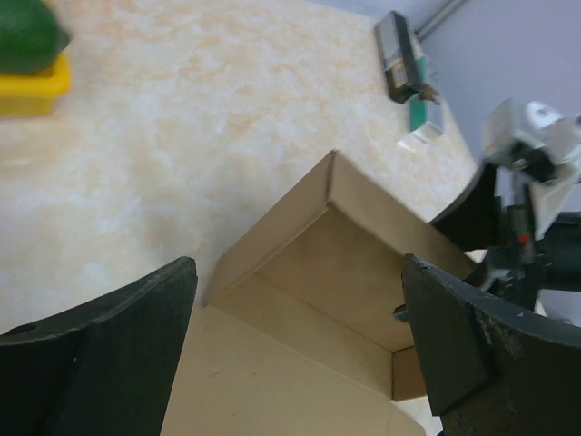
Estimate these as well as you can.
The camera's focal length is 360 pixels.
**Can you tell if the spot at (251, 264) is closer to the camera than the spot at (437, 104)?**
yes

**Can you tell if the spot at (22, 256) is closer to the camera than the spot at (283, 143)?**
yes

**Can you tell if the spot at (408, 213) is closer to the camera than the spot at (137, 372)?**
no

**Please report the distance between the lens and the spot at (164, 92).**
around 40.9 centimetres

**What's the spatial distance between the spot at (408, 213) and the spot at (283, 143)?**
around 24.7 centimetres

**How far would I have to move to get from the spot at (164, 92) to the spot at (137, 372) in a straight line?**
around 38.1 centimetres

